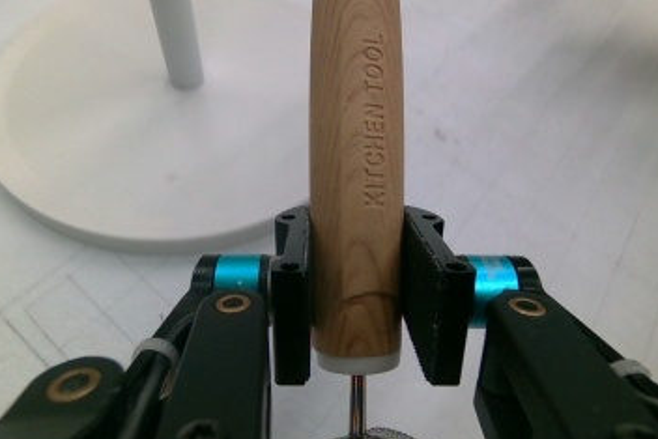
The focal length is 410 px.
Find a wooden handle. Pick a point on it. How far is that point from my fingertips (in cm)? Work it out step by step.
Where the fingertips would meet: at (350, 249), depth ≈ 11.4 cm
Wooden handle: at (356, 42), depth ≈ 8.5 cm
Ahead = object depth - fingertip depth = 8.5 - 11.4 = -2.9 cm
Right of the fingertips ≈ -0.1 cm
Down from the fingertips ≈ -4.5 cm
Straight-line distance = √(ahead² + right² + down²) = √((-2.9)² + (-0.1)² + (-4.5)²) = 5.4 cm
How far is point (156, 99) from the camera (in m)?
0.220
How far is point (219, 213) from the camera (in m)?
0.187
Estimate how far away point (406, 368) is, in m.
0.170
